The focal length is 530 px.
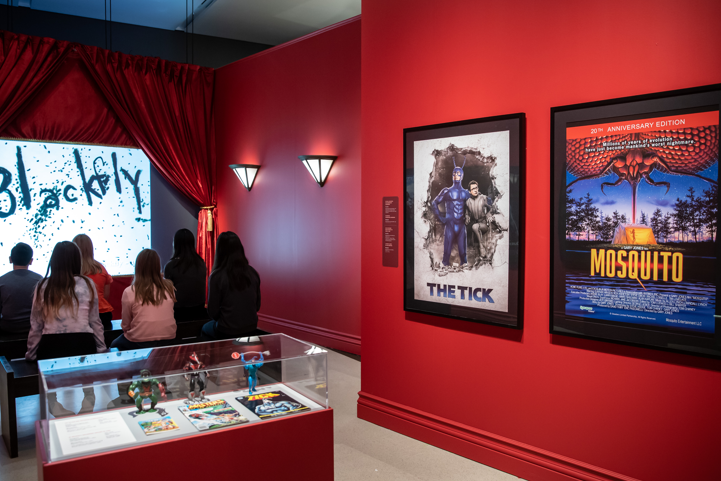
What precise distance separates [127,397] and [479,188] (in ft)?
6.95

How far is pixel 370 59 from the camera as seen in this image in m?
3.73

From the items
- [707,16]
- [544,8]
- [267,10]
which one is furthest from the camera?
[267,10]

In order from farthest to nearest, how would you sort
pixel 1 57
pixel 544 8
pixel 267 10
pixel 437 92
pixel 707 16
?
pixel 267 10, pixel 1 57, pixel 437 92, pixel 544 8, pixel 707 16

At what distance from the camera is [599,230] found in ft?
8.49

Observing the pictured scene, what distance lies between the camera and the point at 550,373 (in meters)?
2.84

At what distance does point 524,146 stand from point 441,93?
69cm

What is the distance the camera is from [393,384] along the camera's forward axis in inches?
144

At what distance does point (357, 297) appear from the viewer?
5460mm

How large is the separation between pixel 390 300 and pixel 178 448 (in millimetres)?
2051

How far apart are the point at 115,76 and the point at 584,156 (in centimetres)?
600

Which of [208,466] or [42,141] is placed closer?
[208,466]

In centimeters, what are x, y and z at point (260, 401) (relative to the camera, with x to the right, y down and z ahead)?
(-41, 65, 214)

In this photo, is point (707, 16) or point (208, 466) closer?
point (208, 466)

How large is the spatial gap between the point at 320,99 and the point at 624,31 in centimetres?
371

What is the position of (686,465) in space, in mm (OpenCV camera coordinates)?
(1470, 1013, 2403)

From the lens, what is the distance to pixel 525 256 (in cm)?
291

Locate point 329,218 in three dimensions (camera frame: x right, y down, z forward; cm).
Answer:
(-34, -24, 575)

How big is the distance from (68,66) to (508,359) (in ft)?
20.2

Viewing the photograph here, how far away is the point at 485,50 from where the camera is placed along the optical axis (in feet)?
10.1

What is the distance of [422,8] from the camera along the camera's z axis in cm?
337

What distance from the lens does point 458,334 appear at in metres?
3.26

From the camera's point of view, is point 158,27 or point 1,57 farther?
point 158,27
